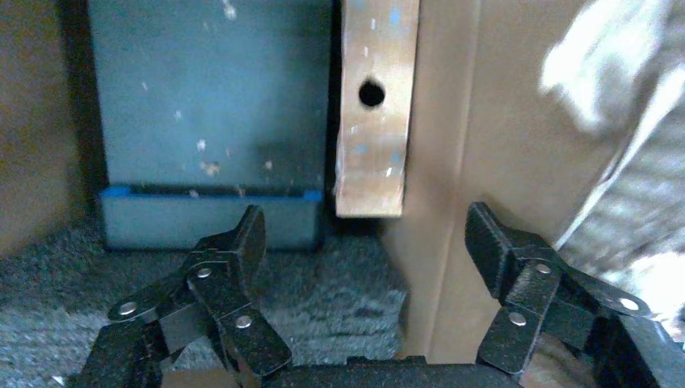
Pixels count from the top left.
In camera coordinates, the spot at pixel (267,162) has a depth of 0.277 meters.
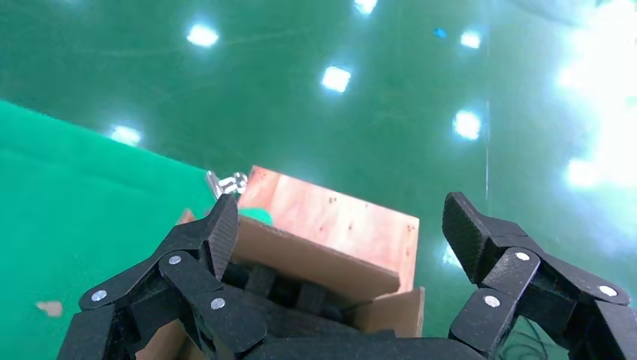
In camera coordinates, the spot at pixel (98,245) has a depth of 0.473 meters.
